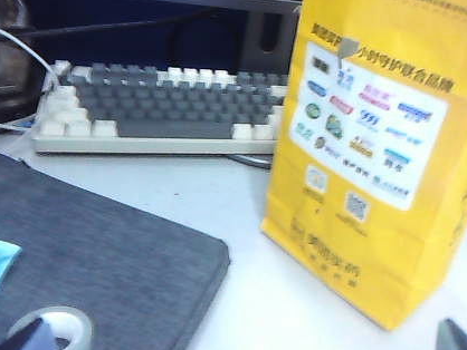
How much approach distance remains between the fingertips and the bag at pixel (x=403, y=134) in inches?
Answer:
8.9 in.
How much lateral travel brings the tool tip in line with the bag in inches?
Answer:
Right: 3.2 in.
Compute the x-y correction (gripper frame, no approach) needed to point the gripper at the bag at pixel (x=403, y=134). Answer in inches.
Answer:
Right: 3.2 in and down: 3.5 in.
